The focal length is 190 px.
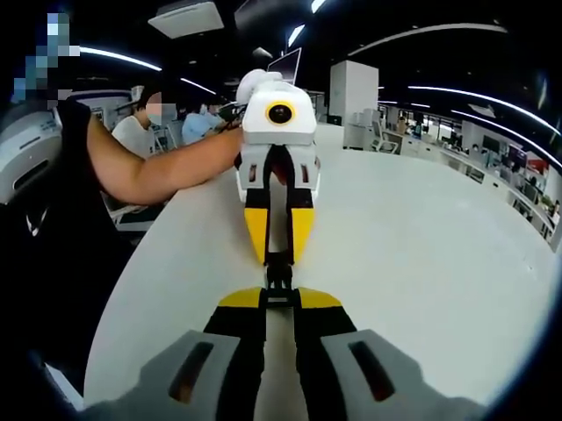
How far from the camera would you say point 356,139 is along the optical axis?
4.224m

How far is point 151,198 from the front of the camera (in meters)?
0.317

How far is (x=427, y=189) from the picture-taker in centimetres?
40.4

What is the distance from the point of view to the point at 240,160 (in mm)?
198

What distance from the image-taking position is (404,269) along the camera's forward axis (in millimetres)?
165

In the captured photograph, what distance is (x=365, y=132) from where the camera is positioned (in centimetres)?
344.1

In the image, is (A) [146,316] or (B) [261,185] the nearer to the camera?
(A) [146,316]

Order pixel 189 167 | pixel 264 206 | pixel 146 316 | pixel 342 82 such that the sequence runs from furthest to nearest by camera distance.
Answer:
pixel 342 82
pixel 189 167
pixel 264 206
pixel 146 316

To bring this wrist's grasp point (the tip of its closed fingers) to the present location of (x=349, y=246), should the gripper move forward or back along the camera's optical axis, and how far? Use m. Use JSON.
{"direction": "forward", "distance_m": 0.074}

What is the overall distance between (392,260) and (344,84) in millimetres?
5028

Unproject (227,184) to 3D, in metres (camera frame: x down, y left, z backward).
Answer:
(-0.052, 0.101, -0.349)

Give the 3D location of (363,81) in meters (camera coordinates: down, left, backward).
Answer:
(-3.350, -2.157, -3.535)

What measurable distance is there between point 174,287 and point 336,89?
550.7 cm

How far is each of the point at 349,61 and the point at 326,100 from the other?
170.8 centimetres

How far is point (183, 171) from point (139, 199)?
0.414ft

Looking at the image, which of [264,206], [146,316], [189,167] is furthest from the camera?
[189,167]

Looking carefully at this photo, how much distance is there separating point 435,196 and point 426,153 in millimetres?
2452

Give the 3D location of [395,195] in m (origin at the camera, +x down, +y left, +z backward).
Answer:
(-0.035, -0.249, -0.344)

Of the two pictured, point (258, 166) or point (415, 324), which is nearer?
point (415, 324)

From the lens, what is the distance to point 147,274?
0.143 m

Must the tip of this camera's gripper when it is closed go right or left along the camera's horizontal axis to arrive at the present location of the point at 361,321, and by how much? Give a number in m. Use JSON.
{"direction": "right", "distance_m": 0.053}

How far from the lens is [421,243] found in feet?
0.672

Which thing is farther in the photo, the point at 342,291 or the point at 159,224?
the point at 159,224

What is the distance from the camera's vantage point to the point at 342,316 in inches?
3.05

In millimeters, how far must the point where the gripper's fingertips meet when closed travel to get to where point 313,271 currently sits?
46

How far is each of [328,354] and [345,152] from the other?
74.3cm

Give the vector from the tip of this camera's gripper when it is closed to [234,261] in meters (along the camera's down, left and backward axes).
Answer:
(-0.006, 0.055, -0.047)
